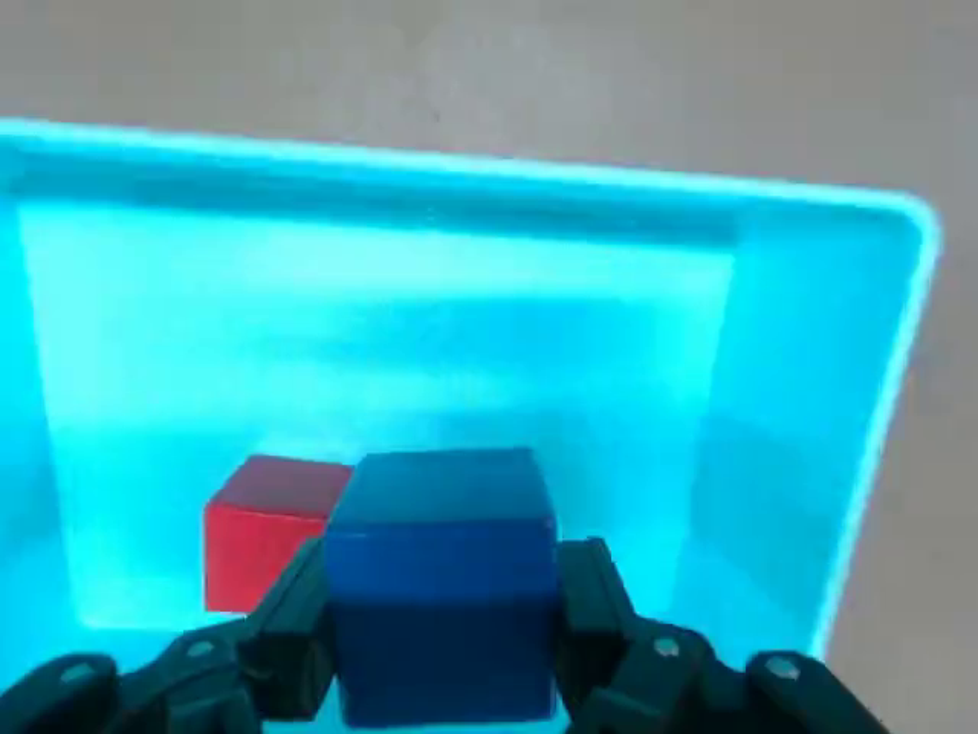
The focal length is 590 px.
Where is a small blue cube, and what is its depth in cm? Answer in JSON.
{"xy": [439, 543], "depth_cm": 11.1}
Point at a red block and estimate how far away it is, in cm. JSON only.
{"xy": [277, 503], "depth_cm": 23.2}
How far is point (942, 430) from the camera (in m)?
0.284
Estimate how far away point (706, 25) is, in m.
0.233
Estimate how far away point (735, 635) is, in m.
0.237
